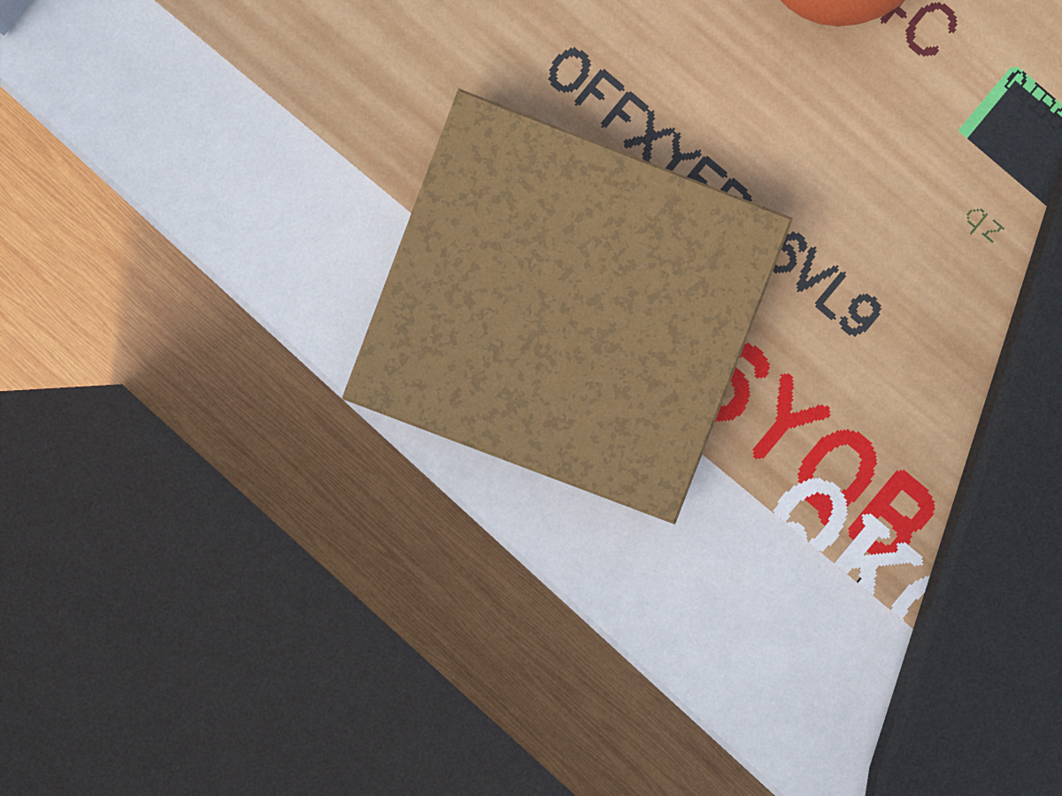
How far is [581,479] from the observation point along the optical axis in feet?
0.852

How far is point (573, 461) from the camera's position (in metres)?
0.259

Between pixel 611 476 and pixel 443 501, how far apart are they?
879mm

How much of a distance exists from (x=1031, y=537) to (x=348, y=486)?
35.69 inches

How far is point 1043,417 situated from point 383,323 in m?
0.169

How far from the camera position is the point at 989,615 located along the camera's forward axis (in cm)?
27.8

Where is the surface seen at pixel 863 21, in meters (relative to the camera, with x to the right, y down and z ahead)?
(0.081, -0.091, 0.262)

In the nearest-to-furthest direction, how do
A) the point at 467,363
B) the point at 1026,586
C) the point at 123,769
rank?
the point at 467,363 → the point at 1026,586 → the point at 123,769

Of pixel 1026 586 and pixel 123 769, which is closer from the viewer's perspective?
pixel 1026 586

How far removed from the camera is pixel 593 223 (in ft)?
0.845

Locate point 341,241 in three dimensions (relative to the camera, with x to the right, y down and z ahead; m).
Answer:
(-0.050, -0.041, 0.283)

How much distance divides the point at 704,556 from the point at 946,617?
63mm

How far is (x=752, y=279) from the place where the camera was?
0.849ft

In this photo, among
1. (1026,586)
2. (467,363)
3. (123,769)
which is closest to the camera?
(467,363)

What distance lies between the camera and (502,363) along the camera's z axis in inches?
10.17

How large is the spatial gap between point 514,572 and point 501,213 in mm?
903

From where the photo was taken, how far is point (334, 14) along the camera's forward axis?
0.280 metres

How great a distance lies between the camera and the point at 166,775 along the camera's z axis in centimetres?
58.2

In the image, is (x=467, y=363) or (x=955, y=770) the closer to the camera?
(x=467, y=363)

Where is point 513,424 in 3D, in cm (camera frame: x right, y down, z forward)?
(-0.4, 0.6, 25.9)

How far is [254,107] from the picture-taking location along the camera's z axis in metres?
0.281

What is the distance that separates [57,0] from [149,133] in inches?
1.62
